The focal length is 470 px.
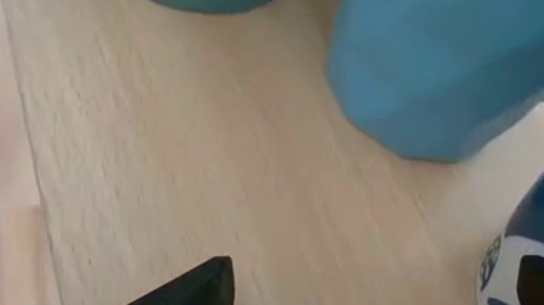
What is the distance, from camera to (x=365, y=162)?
0.499ft

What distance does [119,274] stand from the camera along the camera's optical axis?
0.12 m

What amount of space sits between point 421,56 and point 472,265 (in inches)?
2.59

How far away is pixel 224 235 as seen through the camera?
127mm

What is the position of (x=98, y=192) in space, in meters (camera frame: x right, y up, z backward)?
(-0.045, -0.011, -0.129)

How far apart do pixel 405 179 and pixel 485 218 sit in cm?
3.1

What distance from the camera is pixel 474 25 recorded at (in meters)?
0.11

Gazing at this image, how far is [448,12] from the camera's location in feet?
0.37

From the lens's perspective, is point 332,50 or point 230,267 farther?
point 332,50

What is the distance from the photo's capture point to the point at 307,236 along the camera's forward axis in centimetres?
13.2

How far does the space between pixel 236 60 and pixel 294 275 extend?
80mm

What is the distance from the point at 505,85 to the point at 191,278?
0.10 m

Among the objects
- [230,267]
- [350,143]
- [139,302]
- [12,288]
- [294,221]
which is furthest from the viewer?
[12,288]

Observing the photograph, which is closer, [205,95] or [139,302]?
[139,302]

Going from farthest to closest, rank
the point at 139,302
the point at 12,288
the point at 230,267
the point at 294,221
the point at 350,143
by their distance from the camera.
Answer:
the point at 12,288 → the point at 350,143 → the point at 294,221 → the point at 230,267 → the point at 139,302

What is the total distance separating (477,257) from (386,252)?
0.103 ft

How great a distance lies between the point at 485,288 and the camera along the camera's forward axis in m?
0.12

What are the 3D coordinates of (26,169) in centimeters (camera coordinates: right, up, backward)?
(-14.0, -1.1, -29.0)

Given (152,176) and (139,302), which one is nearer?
(139,302)

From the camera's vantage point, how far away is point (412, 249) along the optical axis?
5.34 inches

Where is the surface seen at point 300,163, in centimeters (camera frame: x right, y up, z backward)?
(0.9, -0.4, -14.7)

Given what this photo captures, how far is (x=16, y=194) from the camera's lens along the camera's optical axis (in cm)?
28.0

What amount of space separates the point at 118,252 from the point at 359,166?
0.249 feet
